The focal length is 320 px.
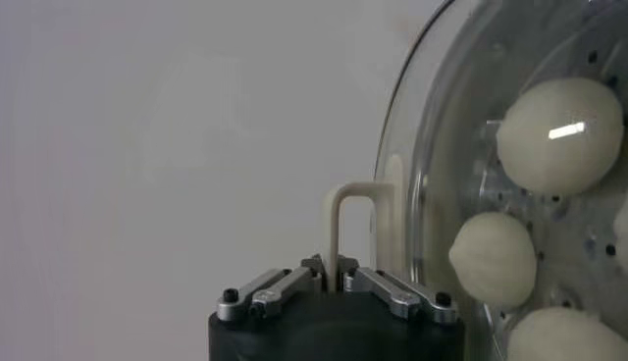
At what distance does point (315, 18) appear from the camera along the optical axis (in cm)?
54.1

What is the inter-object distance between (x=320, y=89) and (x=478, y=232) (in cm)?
35.2

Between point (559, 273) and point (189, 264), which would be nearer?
point (559, 273)

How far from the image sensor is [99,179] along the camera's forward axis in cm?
49.0

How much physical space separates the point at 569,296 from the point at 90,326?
1.906ft

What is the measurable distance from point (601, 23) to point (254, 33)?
45.8cm

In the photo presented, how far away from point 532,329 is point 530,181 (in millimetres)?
91

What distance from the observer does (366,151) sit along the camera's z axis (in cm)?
53.3

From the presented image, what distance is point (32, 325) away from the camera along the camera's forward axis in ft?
1.532

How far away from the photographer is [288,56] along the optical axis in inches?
20.87

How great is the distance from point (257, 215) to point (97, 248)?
24.3cm

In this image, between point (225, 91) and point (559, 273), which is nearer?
point (559, 273)

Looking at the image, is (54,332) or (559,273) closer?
(559,273)

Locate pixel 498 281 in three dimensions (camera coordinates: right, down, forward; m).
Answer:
(0.135, 0.073, 0.235)

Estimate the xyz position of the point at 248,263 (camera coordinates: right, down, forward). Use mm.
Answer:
(-104, 126, 501)

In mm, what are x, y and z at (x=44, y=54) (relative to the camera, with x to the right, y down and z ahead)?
(-425, -200, 501)

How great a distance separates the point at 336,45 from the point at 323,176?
219mm

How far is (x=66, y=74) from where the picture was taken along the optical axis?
50.1cm

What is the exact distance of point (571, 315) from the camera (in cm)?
18.6

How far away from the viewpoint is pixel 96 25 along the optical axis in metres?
0.512

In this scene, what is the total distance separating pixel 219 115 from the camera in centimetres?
51.4
